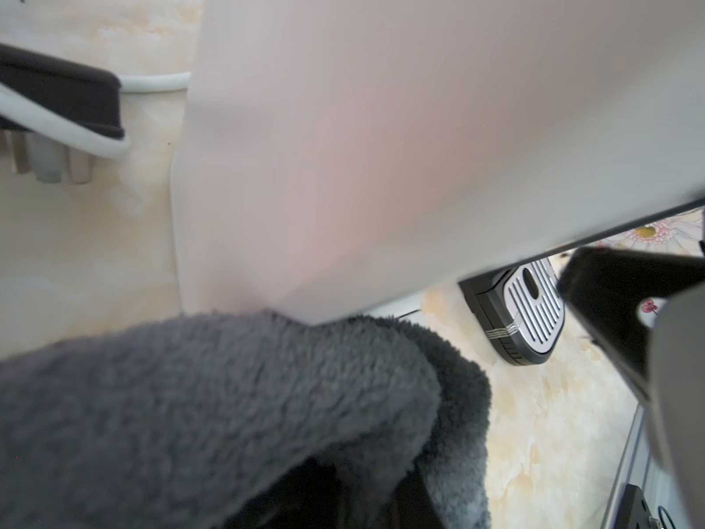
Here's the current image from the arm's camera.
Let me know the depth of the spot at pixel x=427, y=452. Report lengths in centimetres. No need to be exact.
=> 8 cm, roughly.
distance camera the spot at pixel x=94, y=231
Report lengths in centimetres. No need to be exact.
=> Estimated at 12 cm.
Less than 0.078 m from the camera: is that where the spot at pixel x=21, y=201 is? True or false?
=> False
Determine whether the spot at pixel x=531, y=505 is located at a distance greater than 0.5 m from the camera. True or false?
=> False
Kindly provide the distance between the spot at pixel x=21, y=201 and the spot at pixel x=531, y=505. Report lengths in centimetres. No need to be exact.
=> Roughly 34 cm in a straight line.
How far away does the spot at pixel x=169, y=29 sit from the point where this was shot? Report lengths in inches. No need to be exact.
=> It's roughly 6 in from the lens.
